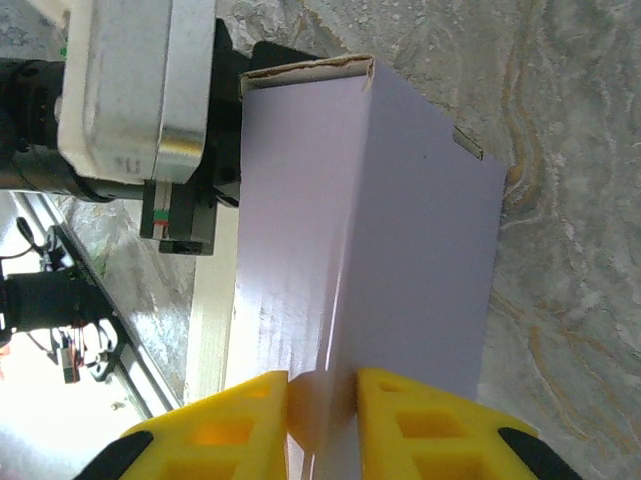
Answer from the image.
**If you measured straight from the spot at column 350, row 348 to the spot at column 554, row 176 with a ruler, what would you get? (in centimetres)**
Around 14.8 cm, point to point.

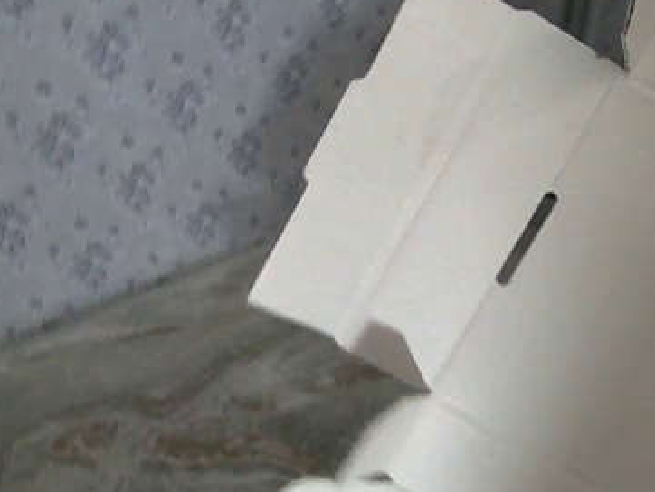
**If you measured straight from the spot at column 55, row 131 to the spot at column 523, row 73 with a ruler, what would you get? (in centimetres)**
Around 47.9 cm, point to point.

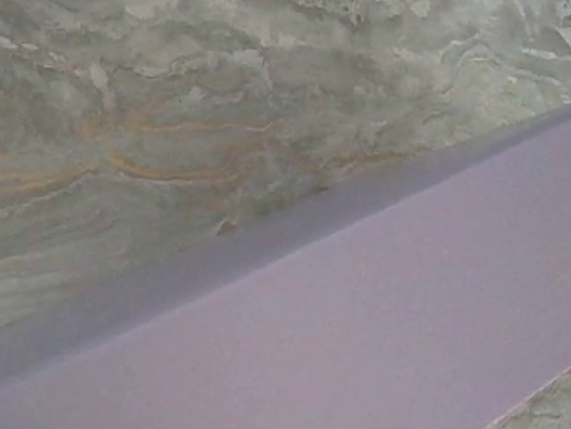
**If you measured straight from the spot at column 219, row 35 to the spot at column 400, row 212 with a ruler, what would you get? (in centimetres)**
Around 16.9 cm, point to point.

